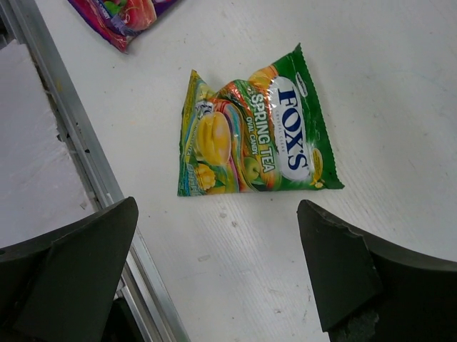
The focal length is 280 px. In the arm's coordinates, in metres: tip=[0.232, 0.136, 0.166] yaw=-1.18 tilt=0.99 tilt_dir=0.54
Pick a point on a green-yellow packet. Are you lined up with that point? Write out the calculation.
Green-yellow packet: pixel (254, 137)
Where the gripper would land if lowered vertically: (254, 202)
Offset right in the picture ~ 0.006 m
Offset up in the picture ~ 0.061 m
Picture right, in the arm's axes = (cos(yaw), sin(yaw)) = (cos(-1.18), sin(-1.18)) = (0.381, -0.925)
Picture up, in the arm's axes = (-sin(yaw), cos(yaw)) = (0.925, 0.381)
Move = offset right * picture right + offset up * picture up = 0.006 * (0.381, -0.925) + 0.061 * (0.925, 0.381) = (0.059, 0.018) m
Goal = tip + move = (0.232, 0.136) + (0.059, 0.018) = (0.291, 0.154) m
Length of the move = sqrt(0.059**2 + 0.018**2) = 0.062 m
Lined up (within 0.02 m)? 0.062 >= 0.02, so no
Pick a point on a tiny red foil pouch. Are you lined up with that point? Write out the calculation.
Tiny red foil pouch: pixel (118, 21)
Where the gripper would land if lowered vertically: (254, 202)
Offset right in the picture ~ -0.151 m
Offset up in the picture ~ 0.205 m
Picture right, in the arm's axes = (cos(yaw), sin(yaw)) = (cos(-1.18), sin(-1.18)) = (0.381, -0.925)
Picture up, in the arm's axes = (-sin(yaw), cos(yaw)) = (0.925, 0.381)
Move = offset right * picture right + offset up * picture up = -0.151 * (0.381, -0.925) + 0.205 * (0.925, 0.381) = (0.132, 0.218) m
Goal = tip + move = (0.232, 0.136) + (0.132, 0.218) = (0.364, 0.354) m
Length of the move = sqrt(0.132**2 + 0.218**2) = 0.255 m
Lined up (within 0.02 m)? 0.255 >= 0.02, so no
